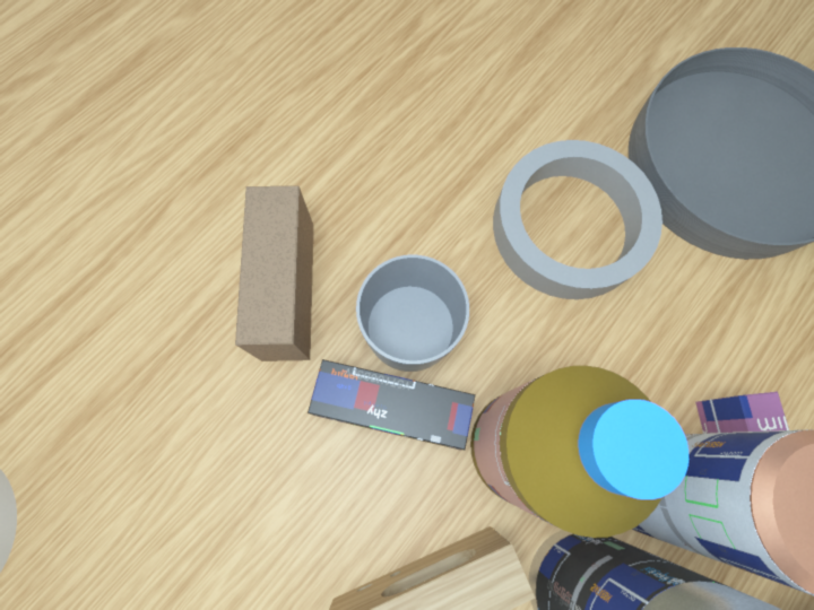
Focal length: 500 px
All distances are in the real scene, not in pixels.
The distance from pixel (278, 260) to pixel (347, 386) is 78 millimetres.
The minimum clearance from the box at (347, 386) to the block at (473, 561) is 44 millimetres.
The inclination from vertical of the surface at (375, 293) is 4°.
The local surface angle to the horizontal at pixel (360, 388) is 0°.
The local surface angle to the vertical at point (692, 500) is 0°.
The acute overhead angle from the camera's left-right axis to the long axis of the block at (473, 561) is 22°.
